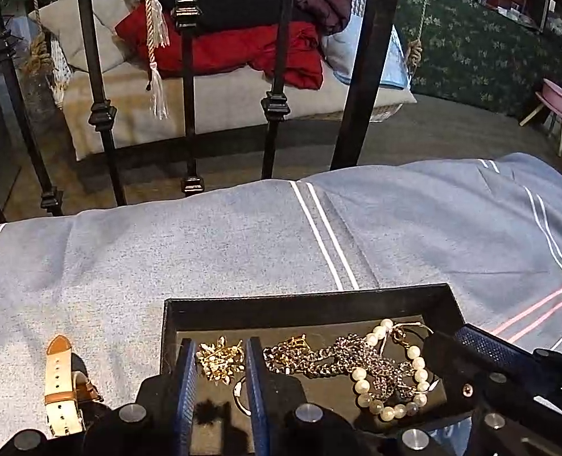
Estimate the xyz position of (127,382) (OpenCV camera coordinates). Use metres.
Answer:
(-0.094, 0.097, 0.189)

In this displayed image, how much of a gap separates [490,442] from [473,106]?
8.294 feet

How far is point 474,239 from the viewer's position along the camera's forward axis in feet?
1.028

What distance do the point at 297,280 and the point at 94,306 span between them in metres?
0.150

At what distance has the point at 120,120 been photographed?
0.813m

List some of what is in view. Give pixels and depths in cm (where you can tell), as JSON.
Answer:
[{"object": "black iron bedstead", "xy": [187, 45], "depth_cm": 35.7}, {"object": "shallow black tray", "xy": [304, 309], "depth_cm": 22.0}, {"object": "grey-blue quilt", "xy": [110, 272], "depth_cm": 23.2}, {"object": "pearl strand", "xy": [388, 413]}, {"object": "gold leaf brooch", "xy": [221, 357], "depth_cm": 21.2}, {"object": "dark metal chain", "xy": [343, 360]}]

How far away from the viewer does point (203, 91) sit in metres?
0.847

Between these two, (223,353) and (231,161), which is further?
(231,161)

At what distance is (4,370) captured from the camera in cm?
16.6

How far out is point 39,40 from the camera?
0.638 m

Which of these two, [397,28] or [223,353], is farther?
[397,28]

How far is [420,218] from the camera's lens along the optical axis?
1.050 feet

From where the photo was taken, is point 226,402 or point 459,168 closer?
point 226,402

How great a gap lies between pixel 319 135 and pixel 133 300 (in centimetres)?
125.7

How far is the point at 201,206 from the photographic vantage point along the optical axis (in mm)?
297

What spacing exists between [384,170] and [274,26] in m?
0.775

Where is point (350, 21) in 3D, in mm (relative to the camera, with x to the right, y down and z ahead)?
(270, -718, 1055)

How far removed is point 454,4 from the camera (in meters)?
1.548
